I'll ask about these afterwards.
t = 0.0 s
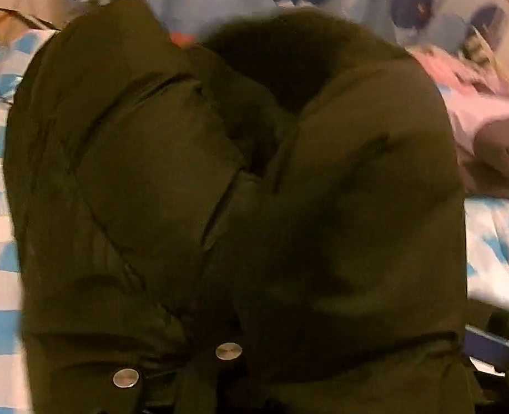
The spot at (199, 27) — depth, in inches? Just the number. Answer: 35.2
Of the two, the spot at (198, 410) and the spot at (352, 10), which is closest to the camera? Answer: spot at (198, 410)
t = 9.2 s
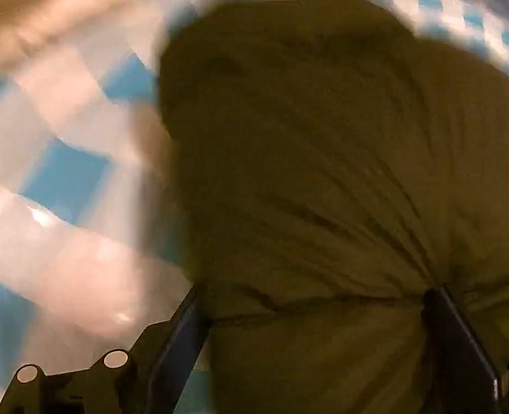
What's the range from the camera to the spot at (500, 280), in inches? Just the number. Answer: 4.1
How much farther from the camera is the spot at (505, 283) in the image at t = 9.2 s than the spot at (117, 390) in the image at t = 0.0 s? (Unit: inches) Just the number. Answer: 1.3
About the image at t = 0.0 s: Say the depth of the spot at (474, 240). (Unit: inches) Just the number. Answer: 17.3
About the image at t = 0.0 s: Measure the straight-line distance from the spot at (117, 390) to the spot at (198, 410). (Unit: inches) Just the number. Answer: 0.9
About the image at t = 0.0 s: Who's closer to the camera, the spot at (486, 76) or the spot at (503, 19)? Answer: spot at (486, 76)
